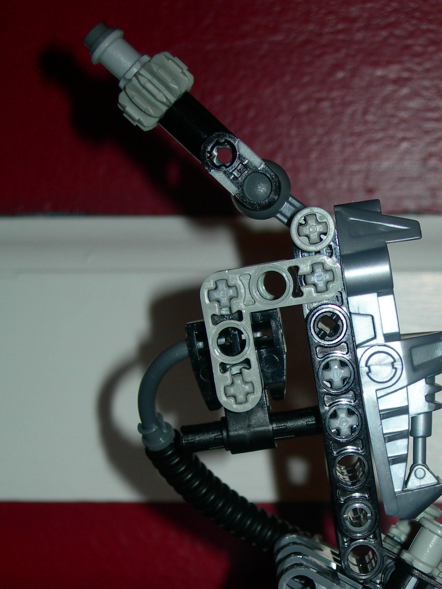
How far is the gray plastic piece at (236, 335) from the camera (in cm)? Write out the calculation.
Edge pixels: (248, 266), (248, 410)
Real size ≈ 2.4 cm
Size in pixels = 410 − 266 = 144 px
Focal length ≈ 1790 px
Distance = focal length × real size / size in pixels = 1790 × 2.4 / 144 = 29.8 cm
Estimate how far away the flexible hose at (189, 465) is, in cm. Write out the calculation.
Edge pixels: (154, 358), (266, 550)
Real size ≈ 3.9 cm
Size in pixels = √((266 − 154)² + (550 − 358)²) = 222 px
Distance = focal length × real size / size in pixels = 1790 × 3.9 / 222 = 31.4 cm
